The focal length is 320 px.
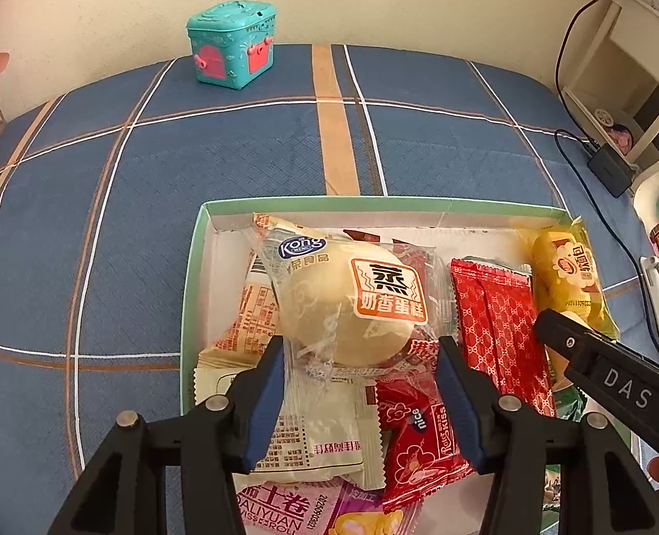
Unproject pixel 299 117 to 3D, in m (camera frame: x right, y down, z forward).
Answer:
(-0.030, -0.137, 0.266)

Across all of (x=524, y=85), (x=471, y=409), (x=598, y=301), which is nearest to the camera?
(x=471, y=409)

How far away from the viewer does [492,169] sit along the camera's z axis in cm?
26.3

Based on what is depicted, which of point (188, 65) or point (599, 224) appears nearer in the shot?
point (599, 224)

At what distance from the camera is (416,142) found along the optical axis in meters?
0.265

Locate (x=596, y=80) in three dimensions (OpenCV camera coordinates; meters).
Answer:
(0.531, -0.386, 0.374)

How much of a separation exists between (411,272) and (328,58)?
34.3cm

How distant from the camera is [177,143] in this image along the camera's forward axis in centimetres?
24.5

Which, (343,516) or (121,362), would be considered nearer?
(343,516)

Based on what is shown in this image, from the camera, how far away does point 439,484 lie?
0.388 feet

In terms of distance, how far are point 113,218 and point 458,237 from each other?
274 millimetres

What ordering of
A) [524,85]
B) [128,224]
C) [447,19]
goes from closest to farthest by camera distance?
[128,224] < [447,19] < [524,85]

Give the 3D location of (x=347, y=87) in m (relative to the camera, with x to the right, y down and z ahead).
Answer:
(0.016, -0.191, 0.296)

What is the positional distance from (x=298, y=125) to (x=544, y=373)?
26.7cm

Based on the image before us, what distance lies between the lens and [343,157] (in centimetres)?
24.8

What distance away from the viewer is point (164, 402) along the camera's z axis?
0.159 m

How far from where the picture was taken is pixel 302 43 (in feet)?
1.218

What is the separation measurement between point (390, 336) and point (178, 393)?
137mm

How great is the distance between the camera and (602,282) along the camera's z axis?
220 millimetres

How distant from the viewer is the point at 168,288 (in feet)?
0.624

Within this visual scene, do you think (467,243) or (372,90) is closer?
(467,243)

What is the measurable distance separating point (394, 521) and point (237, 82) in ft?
1.257

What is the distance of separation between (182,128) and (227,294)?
0.590ft
